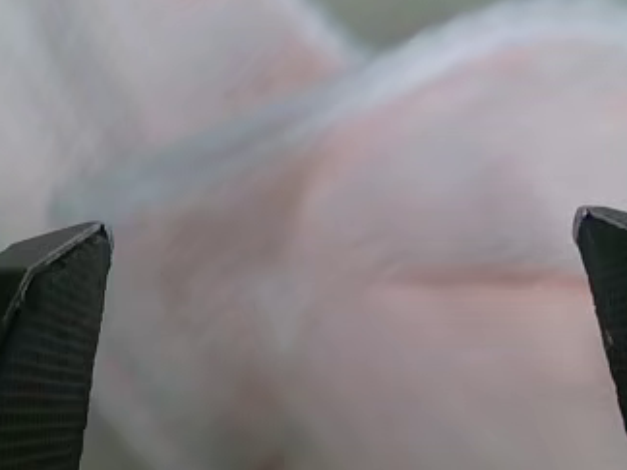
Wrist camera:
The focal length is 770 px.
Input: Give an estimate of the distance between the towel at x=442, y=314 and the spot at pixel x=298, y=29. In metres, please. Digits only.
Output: 0.095
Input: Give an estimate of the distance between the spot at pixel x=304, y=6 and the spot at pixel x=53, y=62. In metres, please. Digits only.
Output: 0.084
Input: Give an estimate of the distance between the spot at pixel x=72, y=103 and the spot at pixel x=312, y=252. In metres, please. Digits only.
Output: 0.071
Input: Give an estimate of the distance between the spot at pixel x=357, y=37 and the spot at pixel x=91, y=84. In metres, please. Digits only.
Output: 0.086
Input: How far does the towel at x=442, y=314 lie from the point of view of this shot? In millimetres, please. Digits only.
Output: 178
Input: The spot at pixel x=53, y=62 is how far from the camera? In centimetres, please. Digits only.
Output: 19.4
